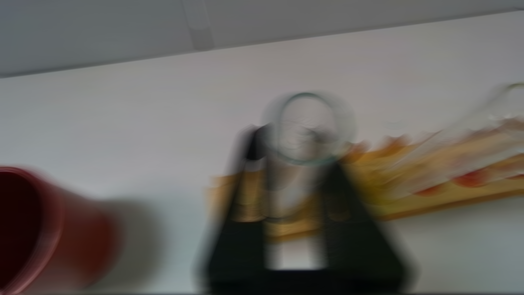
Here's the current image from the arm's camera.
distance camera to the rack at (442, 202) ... 172 millimeters
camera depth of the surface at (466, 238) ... 245 millimeters
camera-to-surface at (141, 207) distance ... 255 millimeters
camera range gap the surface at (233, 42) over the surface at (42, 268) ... 167 millimeters
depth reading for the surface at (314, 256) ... 240 millimeters
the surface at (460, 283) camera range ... 231 millimeters
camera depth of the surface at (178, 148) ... 277 millimeters
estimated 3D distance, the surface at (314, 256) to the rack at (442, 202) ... 112 millimeters
